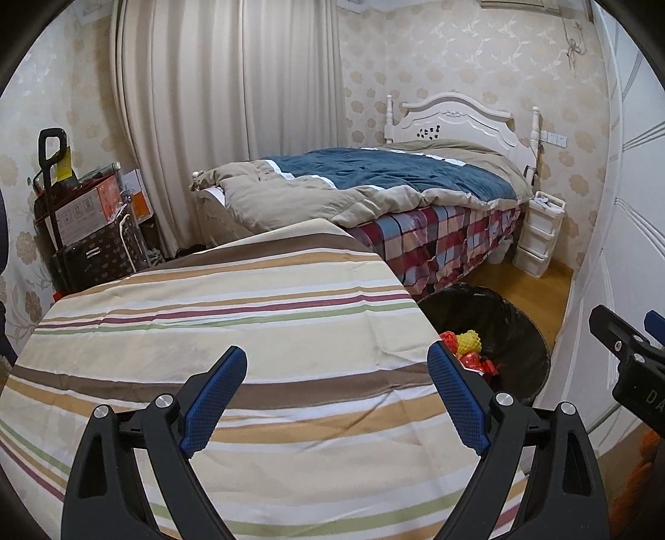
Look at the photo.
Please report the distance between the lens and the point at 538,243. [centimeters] About 136 centimeters.
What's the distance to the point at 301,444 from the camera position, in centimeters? Maybe 18 centimeters.
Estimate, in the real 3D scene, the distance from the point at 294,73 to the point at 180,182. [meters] About 1.37 meters, straight-line.
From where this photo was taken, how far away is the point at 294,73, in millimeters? Somewhere near 1699 millimeters.
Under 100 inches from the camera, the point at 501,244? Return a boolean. true
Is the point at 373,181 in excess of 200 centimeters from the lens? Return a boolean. false
